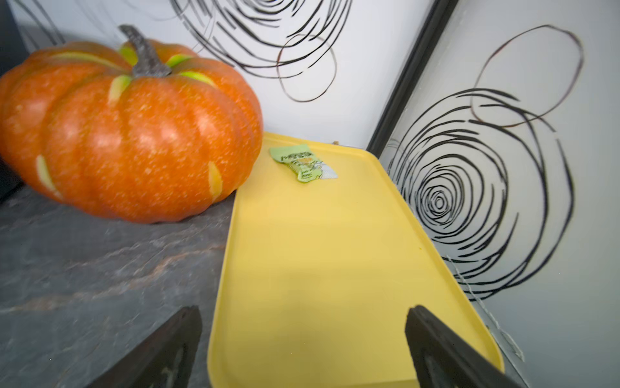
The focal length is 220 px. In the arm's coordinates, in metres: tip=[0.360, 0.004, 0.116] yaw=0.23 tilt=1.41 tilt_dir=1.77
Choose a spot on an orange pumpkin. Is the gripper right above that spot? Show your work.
Orange pumpkin: pixel (136, 144)
Where the gripper would land: below the picture
Gap right in the picture ≈ -0.128 m
Gap up in the picture ≈ 0.100 m
Picture right, in the arm's axes = (cos(yaw), sin(yaw)) = (cos(0.23), sin(0.23)) = (0.974, 0.228)
Picture up, in the arm's axes = (-sin(yaw), cos(yaw)) = (-0.228, 0.974)
Move = gap right × picture right + gap up × picture up = -0.128 × (0.974, 0.228) + 0.100 × (-0.228, 0.974) = (-0.147, 0.068) m
Goal = tip + move = (0.360, 0.004) + (-0.147, 0.068) = (0.213, 0.072) m
Length of the move = √((-0.147)² + 0.068²) = 0.162 m
Lined up (within 0.02 m)? 0.162 ≥ 0.02, so no
